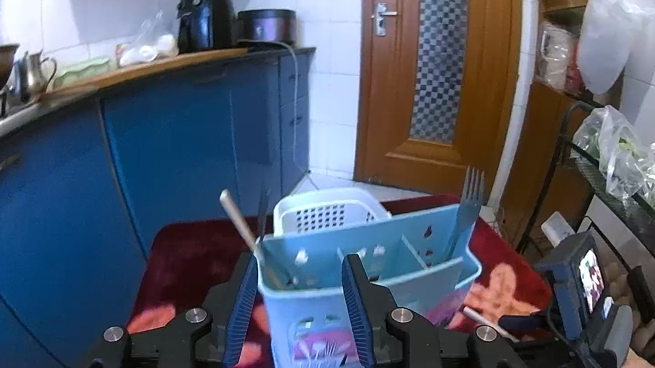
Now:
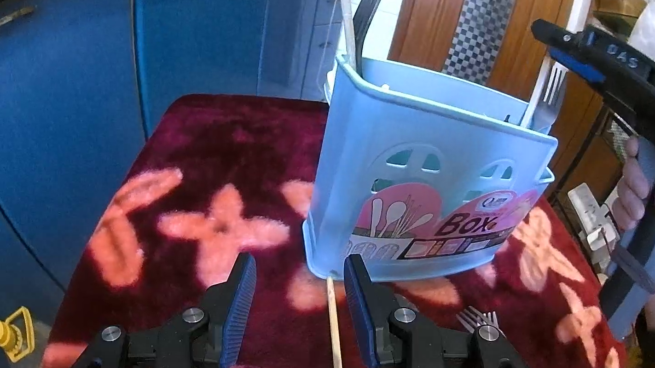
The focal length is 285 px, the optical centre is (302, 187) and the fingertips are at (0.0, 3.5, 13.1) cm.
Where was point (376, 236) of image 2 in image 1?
[313, 359]
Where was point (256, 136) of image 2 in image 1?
[228, 265]
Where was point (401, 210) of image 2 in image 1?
[323, 345]
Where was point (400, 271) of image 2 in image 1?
out of view
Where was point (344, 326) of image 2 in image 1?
out of view
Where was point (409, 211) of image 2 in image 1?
[330, 344]
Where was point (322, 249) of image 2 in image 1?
[281, 366]
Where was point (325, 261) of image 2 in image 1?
out of view
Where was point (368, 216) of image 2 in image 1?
[299, 351]
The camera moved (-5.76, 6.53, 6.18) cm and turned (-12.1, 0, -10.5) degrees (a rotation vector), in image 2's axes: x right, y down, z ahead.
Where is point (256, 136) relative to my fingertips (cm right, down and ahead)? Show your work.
Same point in image 1: (228, 265)
Lens distortion: too large to triangulate
Depth by eye ≈ 32.0 cm
Right of the camera ≈ -5.3 cm
Down from the camera ≈ -5.8 cm
Offset = (right, down, depth) - fingertips = (-5.3, -5.8, 32.0) - (0.0, 3.5, 13.1) = (-5.3, -9.3, 18.9) cm
Is that point where the fingertips would close? no
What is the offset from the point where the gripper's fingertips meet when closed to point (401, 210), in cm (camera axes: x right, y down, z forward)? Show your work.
Same point in image 1: (323, 345)
Lens distortion: significant, but it mostly cancels in the depth
Corrected for the turn = (323, 345) rotated by (12.1, 0, 10.5) degrees = (300, 275)
Disparity in x = 300 - 401 = -101 px
Pixels from centre = 300 - 302 = -2 px
Depth = (focal length * move right - pixels from centre * move ahead) / disparity = (285 * (-5.76) - (-2) * 6.18) / (-101) = (-1641.6 - (-12.36)) / (-101) = -1629.24 / (-101) = 16.1 cm
Right of the camera ≈ 5.9 cm
Down from the camera ≈ 1.4 cm
Offset = (right, down, depth) - fingertips = (5.9, 1.4, 16.1) - (0.0, 3.5, 13.1) = (5.9, -2.1, 3.0) cm
Is that point where the fingertips would close? no
